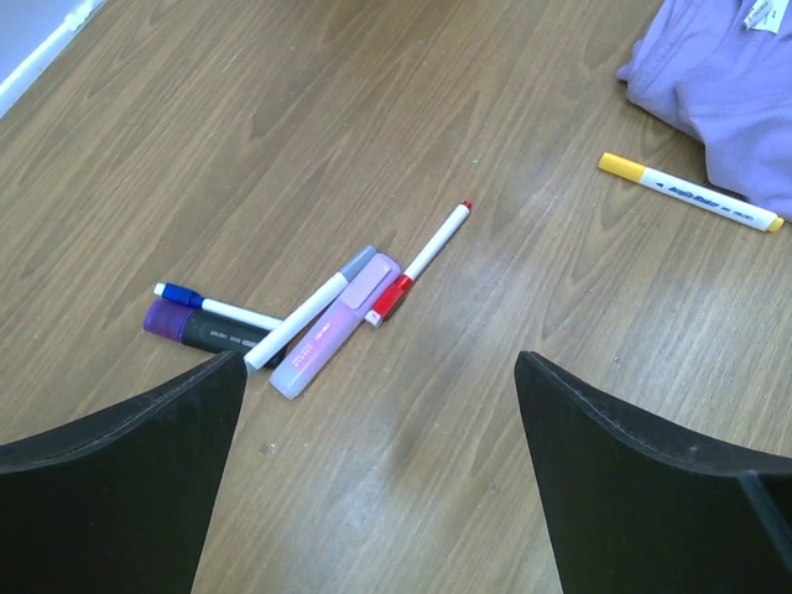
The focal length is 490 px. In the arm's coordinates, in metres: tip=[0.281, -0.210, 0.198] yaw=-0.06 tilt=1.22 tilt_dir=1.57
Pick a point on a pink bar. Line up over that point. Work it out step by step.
Pink bar: pixel (333, 328)
Spot straight below the gripper: (430, 422)
Error right in the image ≈ -0.063 m
Error up in the image ≈ 0.061 m
Image right, in the arm's axes = (cos(yaw), sin(yaw)) = (cos(-0.06), sin(-0.06)) = (0.998, -0.060)
Image up, in the arm's axes = (-sin(yaw), cos(yaw)) = (0.060, 0.998)
Move = error right × image right + error up × image up = -0.063 × (0.998, -0.060) + 0.061 × (0.060, 0.998) = (-0.059, 0.065) m
Goal = tip + move = (0.281, -0.210) + (-0.059, 0.065) = (0.222, -0.145) m
Distance to move = √((-0.059)² + 0.065²) = 0.088 m
Lined up to begin with (within 0.02 m)? 0.088 ≥ 0.02, so no
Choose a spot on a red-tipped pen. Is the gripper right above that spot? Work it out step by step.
Red-tipped pen: pixel (427, 249)
Spot straight below the gripper: (430, 422)
Error right in the image ≈ 0.002 m
Error up in the image ≈ 0.118 m
Image right, in the arm's axes = (cos(yaw), sin(yaw)) = (cos(-0.06), sin(-0.06)) = (0.998, -0.060)
Image up, in the arm's axes = (-sin(yaw), cos(yaw)) = (0.060, 0.998)
Move = error right × image right + error up × image up = 0.002 × (0.998, -0.060) + 0.118 × (0.060, 0.998) = (0.009, 0.118) m
Goal = tip + move = (0.281, -0.210) + (0.009, 0.118) = (0.290, -0.092) m
Distance to move = √(0.009² + 0.118²) = 0.118 m
Lined up (within 0.02 m)? 0.118 ≥ 0.02, so no
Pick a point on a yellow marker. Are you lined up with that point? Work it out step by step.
Yellow marker: pixel (687, 191)
Spot straight below the gripper: (430, 422)
Error right in the image ≈ 0.181 m
Error up in the image ≈ 0.150 m
Image right, in the arm's axes = (cos(yaw), sin(yaw)) = (cos(-0.06), sin(-0.06)) = (0.998, -0.060)
Image up, in the arm's axes = (-sin(yaw), cos(yaw)) = (0.060, 0.998)
Move = error right × image right + error up × image up = 0.181 × (0.998, -0.060) + 0.150 × (0.060, 0.998) = (0.190, 0.139) m
Goal = tip + move = (0.281, -0.210) + (0.190, 0.139) = (0.471, -0.071) m
Distance to move = √(0.190² + 0.139²) = 0.235 m
Lined up (within 0.02 m)? 0.235 ≥ 0.02, so no
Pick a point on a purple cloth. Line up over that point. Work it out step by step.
Purple cloth: pixel (730, 74)
Spot straight below the gripper: (430, 422)
Error right in the image ≈ 0.212 m
Error up in the image ≈ 0.221 m
Image right, in the arm's axes = (cos(yaw), sin(yaw)) = (cos(-0.06), sin(-0.06)) = (0.998, -0.060)
Image up, in the arm's axes = (-sin(yaw), cos(yaw)) = (0.060, 0.998)
Move = error right × image right + error up × image up = 0.212 × (0.998, -0.060) + 0.221 × (0.060, 0.998) = (0.225, 0.208) m
Goal = tip + move = (0.281, -0.210) + (0.225, 0.208) = (0.506, -0.002) m
Distance to move = √(0.225² + 0.208²) = 0.306 m
Lined up to begin with (within 0.02 m)? 0.306 ≥ 0.02, so no
